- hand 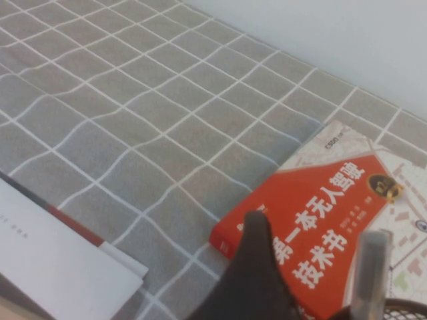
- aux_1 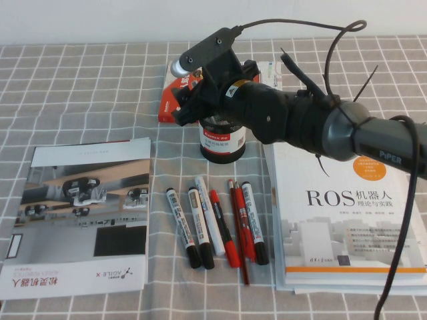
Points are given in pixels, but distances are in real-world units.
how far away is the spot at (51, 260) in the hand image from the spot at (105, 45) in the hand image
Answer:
Somewhere around 261mm.
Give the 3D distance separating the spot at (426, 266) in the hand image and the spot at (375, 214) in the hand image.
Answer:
Roughly 46mm.
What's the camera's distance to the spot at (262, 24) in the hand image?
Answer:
Its depth is about 479mm.
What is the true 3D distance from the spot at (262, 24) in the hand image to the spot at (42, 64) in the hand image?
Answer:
Somewhere around 249mm.
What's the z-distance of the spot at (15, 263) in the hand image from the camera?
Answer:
That's 244mm.
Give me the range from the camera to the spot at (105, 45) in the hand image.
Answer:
432mm or so.
